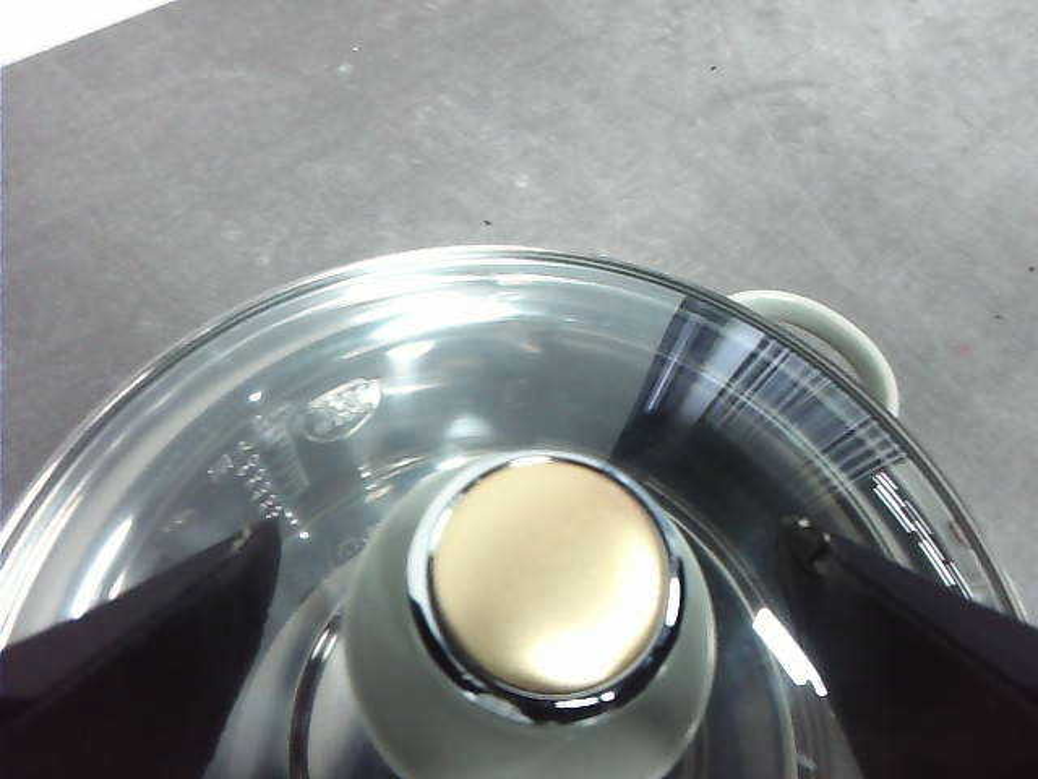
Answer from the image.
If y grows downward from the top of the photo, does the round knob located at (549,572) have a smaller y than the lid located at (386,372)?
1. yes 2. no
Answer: 2. no
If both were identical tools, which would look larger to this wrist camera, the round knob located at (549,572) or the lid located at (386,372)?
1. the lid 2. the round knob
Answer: 2. the round knob
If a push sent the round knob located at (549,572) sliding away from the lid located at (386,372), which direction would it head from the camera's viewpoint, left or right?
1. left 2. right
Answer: 2. right
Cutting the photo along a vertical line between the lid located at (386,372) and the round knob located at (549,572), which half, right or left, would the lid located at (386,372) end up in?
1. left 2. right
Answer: 1. left
